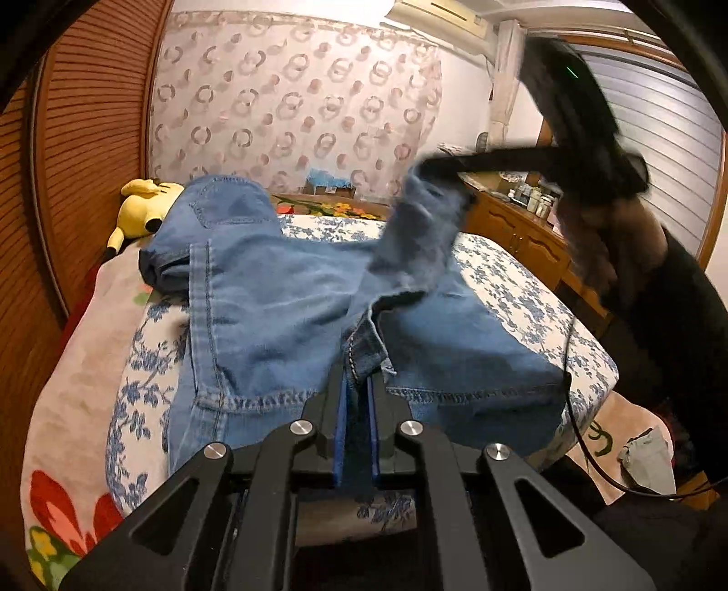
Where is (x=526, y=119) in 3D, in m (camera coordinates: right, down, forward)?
(1.318, -1.443, 1.551)

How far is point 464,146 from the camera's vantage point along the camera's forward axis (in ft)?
6.850

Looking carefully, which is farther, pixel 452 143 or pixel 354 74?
pixel 452 143

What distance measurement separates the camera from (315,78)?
4.951 feet

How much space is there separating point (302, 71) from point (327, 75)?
7.15 inches

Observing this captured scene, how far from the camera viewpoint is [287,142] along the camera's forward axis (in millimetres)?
1757

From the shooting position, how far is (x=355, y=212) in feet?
4.643

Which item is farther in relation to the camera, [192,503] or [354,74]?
[354,74]

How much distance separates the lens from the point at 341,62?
146.4 centimetres

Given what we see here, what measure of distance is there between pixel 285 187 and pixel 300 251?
1936 mm

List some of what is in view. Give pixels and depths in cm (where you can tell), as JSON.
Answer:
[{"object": "wooden cabinet", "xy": [523, 232], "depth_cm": 144.5}, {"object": "black cable", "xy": [580, 440]}, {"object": "louvred wooden doors", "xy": [91, 137]}, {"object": "blue-flowered white sheet", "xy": [523, 291], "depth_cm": 44.5}, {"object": "yellow plush toy", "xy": [141, 205], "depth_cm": 67.7}]

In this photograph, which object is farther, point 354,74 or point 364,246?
point 354,74

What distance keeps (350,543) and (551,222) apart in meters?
1.934

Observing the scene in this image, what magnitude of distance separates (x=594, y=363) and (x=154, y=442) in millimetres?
535

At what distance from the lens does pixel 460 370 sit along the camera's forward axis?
19.5cm

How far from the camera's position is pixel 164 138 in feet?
4.586

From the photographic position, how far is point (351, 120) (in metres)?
1.784

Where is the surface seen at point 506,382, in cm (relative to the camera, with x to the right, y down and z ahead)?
(11.5, 6.0, 19.2)
